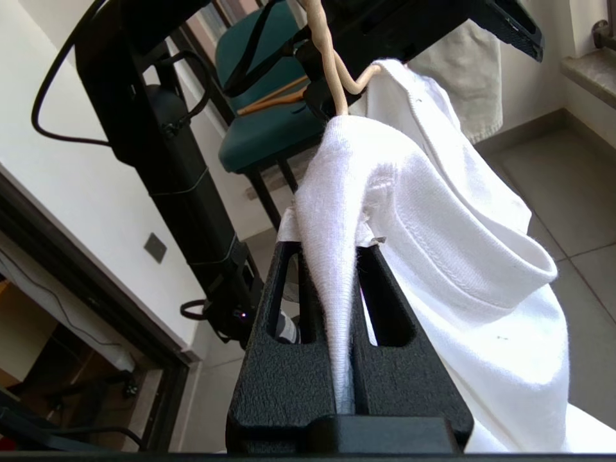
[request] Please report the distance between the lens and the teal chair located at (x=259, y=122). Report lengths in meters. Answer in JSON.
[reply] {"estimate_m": 1.150}
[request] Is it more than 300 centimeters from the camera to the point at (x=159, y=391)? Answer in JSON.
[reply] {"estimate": false}
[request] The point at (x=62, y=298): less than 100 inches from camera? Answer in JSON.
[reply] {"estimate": true}
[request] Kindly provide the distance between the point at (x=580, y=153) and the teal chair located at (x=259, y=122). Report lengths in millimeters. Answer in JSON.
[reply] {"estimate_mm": 983}
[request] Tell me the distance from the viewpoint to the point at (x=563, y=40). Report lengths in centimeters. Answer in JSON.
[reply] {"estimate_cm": 122.8}
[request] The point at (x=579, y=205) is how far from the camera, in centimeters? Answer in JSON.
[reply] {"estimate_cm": 117.6}
